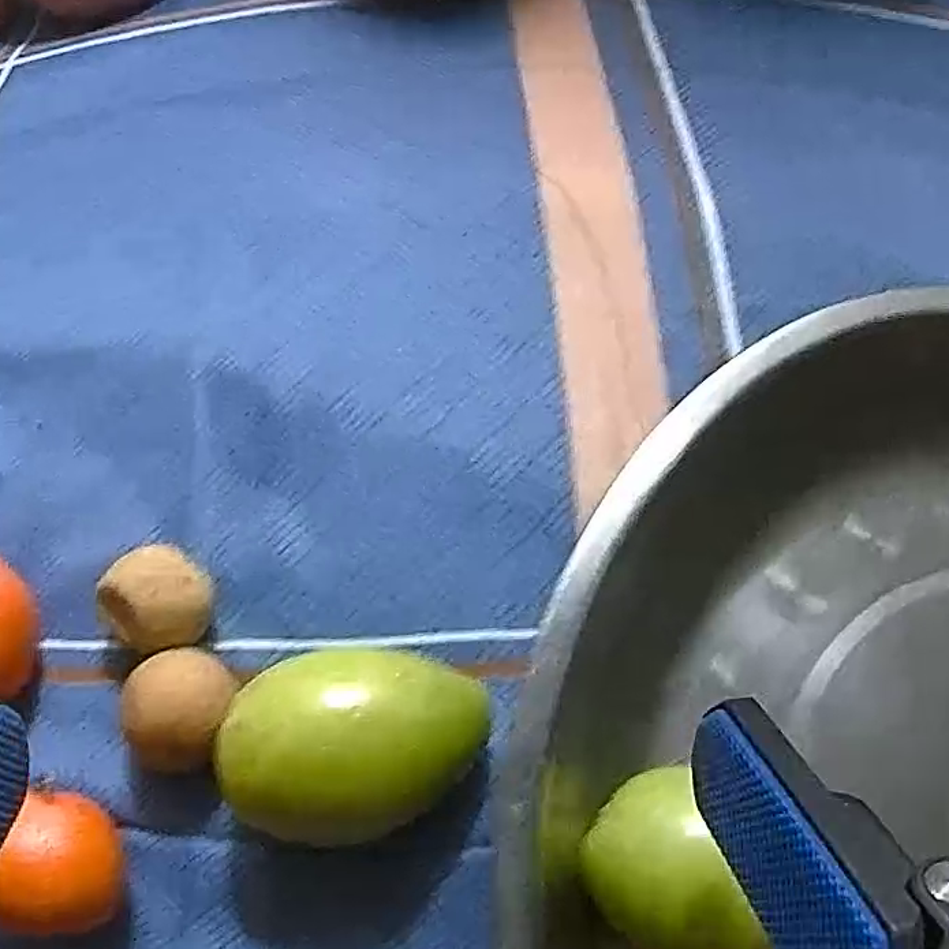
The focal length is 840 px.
### To reach the steel bowl near (945,527) in this image, which way should the green fruit near (339,743) go vertically?
up

### Horizontally in the photo, is the path from the steel bowl near (945,527) to the green fruit near (339,743) to the right or to the left?
left

### Does the green fruit near (339,743) measure more than 8.6cm in width? Answer yes or no.
no

